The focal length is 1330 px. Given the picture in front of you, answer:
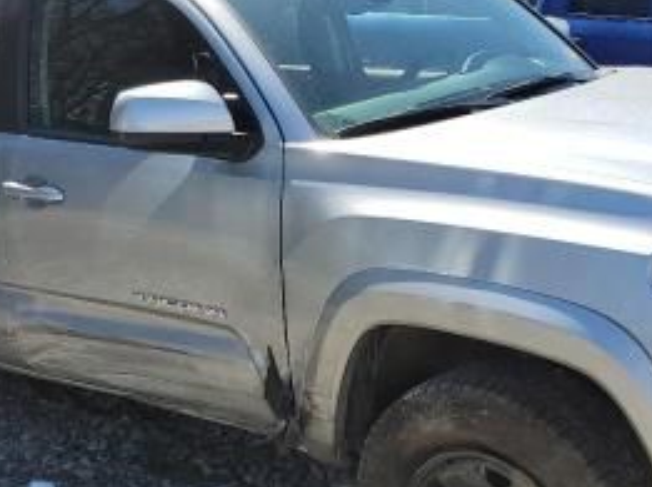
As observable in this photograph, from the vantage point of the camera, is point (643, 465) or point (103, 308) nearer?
point (643, 465)

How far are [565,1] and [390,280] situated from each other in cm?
595

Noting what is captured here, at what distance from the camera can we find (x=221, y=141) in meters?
3.56

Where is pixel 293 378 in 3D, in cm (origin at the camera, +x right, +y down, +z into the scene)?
(-9, 36, 356)

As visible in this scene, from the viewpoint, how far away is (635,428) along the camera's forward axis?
2976mm

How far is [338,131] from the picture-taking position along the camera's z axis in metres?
3.53

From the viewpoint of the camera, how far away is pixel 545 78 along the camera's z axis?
411cm

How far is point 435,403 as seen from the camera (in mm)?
3281

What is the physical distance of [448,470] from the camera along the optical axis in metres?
3.33

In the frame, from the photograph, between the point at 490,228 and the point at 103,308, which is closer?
the point at 490,228

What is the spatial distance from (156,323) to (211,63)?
0.76 meters

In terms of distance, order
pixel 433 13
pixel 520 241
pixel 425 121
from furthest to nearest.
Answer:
pixel 433 13 → pixel 425 121 → pixel 520 241

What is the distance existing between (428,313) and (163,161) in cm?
96

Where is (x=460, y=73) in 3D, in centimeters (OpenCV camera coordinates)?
(40, -51, 399)

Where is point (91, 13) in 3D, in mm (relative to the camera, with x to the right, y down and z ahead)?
(-715, -698, 4063)

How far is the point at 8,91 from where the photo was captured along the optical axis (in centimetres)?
416

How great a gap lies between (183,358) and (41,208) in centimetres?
66

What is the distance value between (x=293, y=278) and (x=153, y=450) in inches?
58.6

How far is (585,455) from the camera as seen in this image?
3077 mm

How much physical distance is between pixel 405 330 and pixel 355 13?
3.70 feet

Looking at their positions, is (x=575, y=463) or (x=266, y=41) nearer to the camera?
(x=575, y=463)

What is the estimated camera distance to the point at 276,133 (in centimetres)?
353

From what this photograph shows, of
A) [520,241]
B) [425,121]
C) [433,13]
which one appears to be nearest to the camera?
[520,241]
